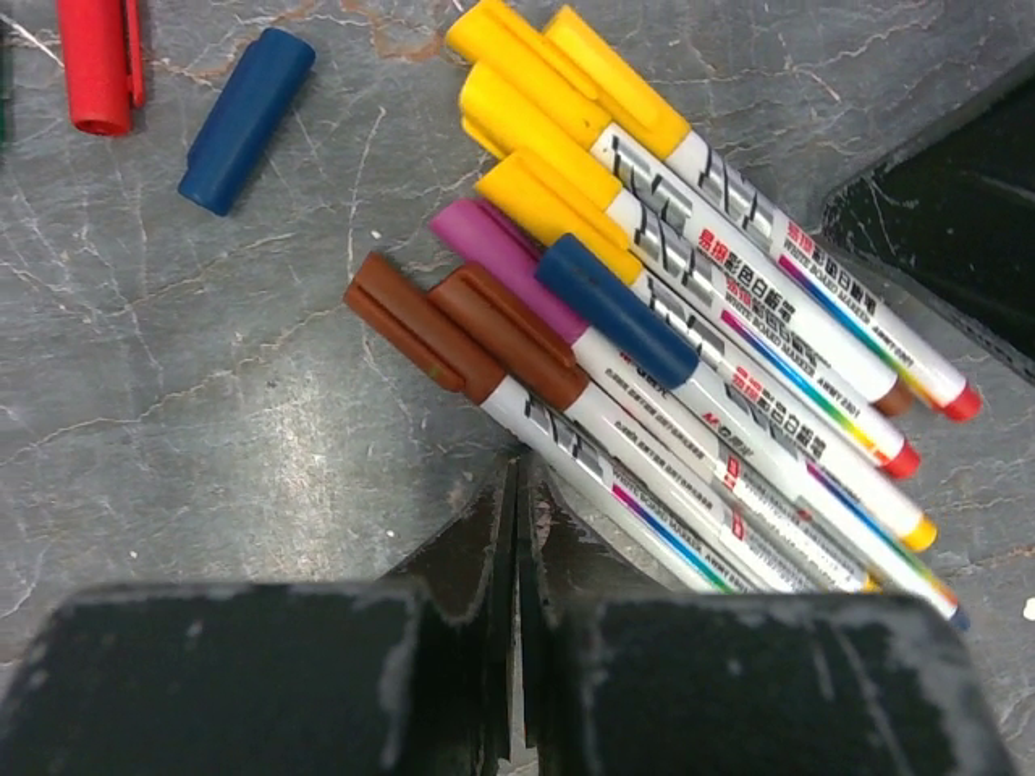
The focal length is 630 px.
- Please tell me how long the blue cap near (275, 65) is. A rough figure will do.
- 4 centimetres
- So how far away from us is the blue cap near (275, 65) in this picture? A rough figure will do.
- 13 centimetres
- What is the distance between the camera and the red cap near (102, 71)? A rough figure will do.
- 13 centimetres
